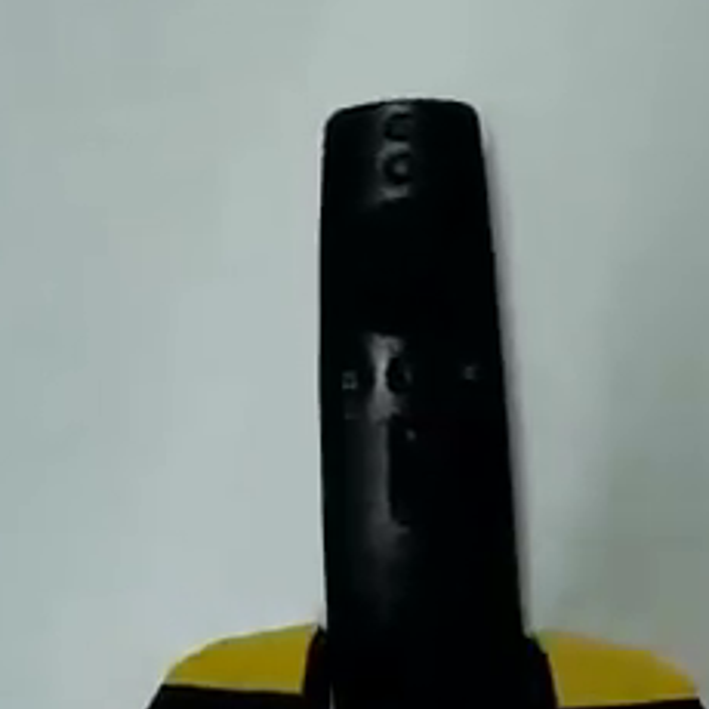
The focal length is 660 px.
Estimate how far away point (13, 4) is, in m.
0.194
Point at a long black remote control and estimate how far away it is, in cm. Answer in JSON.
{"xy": [436, 658], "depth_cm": 10.5}
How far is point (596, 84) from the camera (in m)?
0.169
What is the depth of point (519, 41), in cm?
17.4
